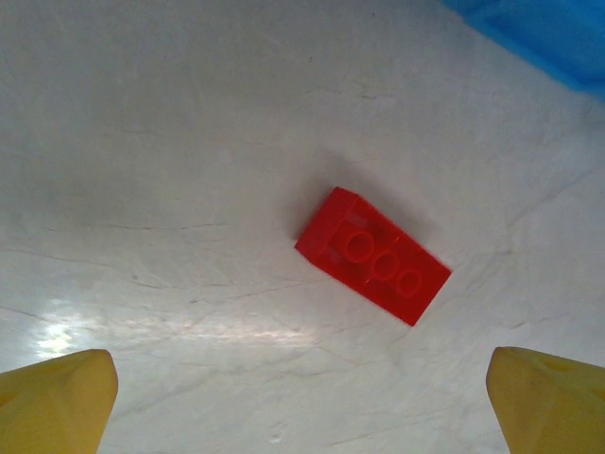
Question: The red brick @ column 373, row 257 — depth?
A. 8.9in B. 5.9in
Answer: B.

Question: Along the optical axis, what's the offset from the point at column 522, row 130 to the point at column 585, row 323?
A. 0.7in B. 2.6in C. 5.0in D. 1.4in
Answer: B.

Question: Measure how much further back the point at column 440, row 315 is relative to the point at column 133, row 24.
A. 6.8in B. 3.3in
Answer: B.

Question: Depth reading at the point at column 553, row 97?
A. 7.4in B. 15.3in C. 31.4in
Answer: A.

